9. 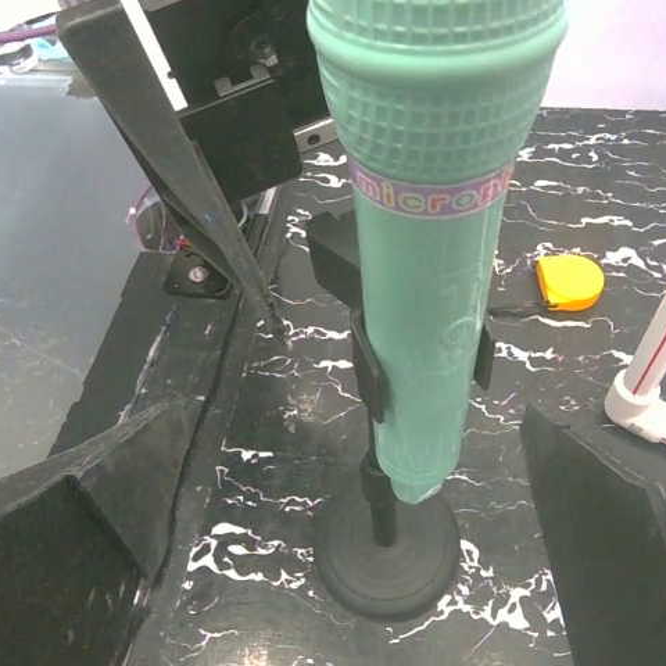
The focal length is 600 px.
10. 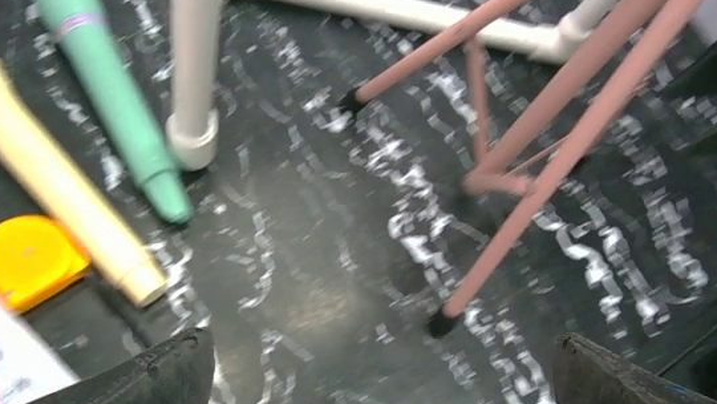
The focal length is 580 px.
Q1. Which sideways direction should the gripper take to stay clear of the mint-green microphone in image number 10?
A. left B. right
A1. B.

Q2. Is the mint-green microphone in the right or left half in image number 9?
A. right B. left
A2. A.

